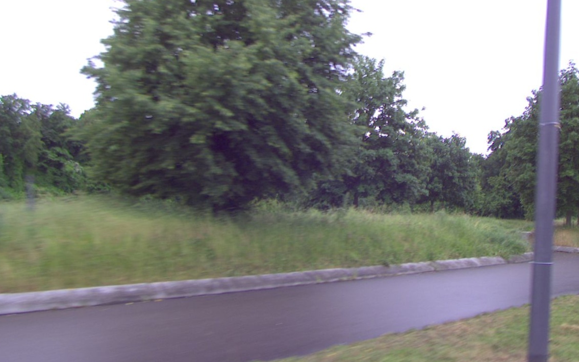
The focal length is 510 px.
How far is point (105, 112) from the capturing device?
11395mm

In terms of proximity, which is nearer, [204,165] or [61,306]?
[61,306]

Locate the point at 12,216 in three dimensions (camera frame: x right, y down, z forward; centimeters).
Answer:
(-481, 60, 912)

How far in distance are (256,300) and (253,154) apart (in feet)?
11.6

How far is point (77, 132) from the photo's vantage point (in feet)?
37.6

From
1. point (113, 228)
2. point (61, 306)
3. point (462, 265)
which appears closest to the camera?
point (61, 306)

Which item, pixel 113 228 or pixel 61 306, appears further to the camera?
pixel 113 228

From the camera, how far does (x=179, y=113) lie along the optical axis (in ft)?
31.5

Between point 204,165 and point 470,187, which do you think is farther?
point 470,187

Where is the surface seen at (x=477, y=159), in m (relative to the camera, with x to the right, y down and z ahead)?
(16.45, -1.84, 43.69)

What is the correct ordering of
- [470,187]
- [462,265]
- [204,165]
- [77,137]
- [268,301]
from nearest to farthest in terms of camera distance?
1. [268,301]
2. [204,165]
3. [77,137]
4. [462,265]
5. [470,187]

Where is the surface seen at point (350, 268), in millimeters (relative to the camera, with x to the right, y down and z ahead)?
(1302, 1787, 10615)

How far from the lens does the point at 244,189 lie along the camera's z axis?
1088 centimetres

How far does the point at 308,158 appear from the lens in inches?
475

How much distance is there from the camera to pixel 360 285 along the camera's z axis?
9.58 m

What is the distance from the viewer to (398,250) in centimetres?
1214

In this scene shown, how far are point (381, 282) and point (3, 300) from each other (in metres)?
6.51

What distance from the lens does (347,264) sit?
1072 centimetres

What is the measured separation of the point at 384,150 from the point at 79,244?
2035 centimetres

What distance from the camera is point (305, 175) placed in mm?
12072

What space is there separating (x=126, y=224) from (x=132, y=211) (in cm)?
117

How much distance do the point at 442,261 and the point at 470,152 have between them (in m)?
33.0

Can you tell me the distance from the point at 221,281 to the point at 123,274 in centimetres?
158
